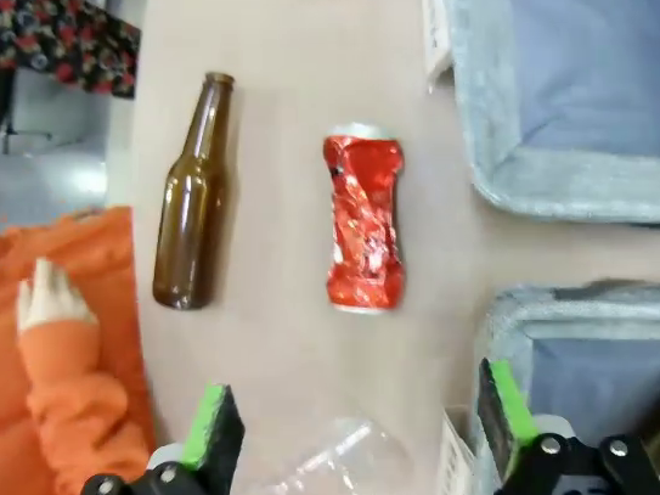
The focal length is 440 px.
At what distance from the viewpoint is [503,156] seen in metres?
0.270

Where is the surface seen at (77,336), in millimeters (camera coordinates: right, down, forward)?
(-229, 78, 348)

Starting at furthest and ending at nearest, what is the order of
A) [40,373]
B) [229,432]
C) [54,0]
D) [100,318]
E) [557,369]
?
[54,0] → [100,318] → [40,373] → [557,369] → [229,432]

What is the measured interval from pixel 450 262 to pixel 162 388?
0.309m

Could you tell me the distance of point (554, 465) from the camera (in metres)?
0.081

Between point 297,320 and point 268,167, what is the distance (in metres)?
0.128

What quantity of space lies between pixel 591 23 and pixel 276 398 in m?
0.395

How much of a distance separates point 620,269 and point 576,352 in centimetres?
6.7

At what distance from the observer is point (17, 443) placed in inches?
12.20

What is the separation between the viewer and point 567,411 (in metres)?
0.278

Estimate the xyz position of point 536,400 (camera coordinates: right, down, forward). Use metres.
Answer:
(0.152, 0.111, 0.286)

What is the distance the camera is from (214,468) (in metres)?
0.107

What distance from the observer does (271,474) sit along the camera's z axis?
0.374m

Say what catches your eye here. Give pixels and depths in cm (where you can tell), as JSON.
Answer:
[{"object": "brown glass bottle", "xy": [193, 193]}, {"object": "crushed red can", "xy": [365, 224], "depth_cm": 28.5}, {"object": "counter", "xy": [278, 311], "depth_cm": 36.0}, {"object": "clear plastic bottle", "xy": [327, 468]}]

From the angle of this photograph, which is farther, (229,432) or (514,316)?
(514,316)

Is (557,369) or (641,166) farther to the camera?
(557,369)

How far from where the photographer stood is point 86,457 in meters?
0.313

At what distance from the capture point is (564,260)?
28.0 centimetres
